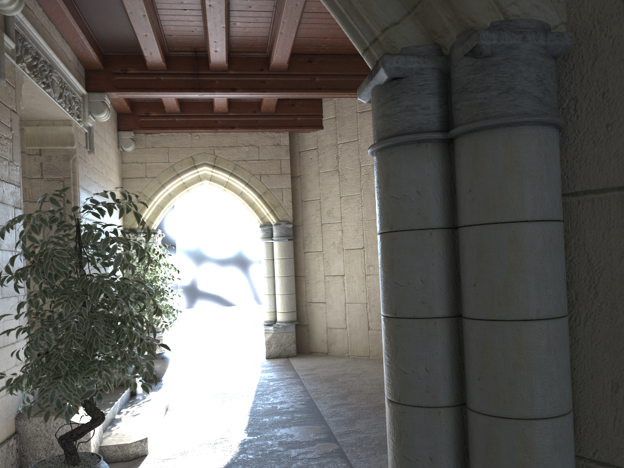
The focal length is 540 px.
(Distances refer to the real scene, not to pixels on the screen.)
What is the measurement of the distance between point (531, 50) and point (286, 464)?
2736 mm

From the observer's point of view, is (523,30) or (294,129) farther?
(294,129)

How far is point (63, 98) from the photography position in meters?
4.33

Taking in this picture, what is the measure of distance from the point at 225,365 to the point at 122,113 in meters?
3.34

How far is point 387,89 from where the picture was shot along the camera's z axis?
1.44 meters

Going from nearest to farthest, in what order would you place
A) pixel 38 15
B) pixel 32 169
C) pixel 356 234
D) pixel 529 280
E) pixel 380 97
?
1. pixel 529 280
2. pixel 380 97
3. pixel 38 15
4. pixel 32 169
5. pixel 356 234

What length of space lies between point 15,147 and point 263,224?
13.1ft

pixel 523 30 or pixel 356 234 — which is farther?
pixel 356 234

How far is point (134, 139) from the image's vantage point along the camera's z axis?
678 centimetres

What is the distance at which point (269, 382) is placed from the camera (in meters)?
5.58

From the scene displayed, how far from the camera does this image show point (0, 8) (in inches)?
118

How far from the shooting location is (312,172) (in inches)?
280

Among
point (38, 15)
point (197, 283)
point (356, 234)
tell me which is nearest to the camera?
point (38, 15)

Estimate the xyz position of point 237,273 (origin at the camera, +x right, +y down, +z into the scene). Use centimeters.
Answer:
(-121, 23, 880)

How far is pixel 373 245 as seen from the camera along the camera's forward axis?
6.60 meters

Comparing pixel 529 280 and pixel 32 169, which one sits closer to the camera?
pixel 529 280

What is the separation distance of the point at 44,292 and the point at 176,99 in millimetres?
4312

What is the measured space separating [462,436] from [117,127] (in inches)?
246

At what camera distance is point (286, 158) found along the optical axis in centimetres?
706

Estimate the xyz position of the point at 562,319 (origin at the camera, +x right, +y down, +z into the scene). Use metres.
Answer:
(0.60, 0.14, 1.29)

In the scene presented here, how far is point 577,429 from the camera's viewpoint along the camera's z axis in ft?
4.60

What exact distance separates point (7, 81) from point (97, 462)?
232cm

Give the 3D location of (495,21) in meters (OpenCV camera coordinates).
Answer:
(0.44, -0.56, 1.28)
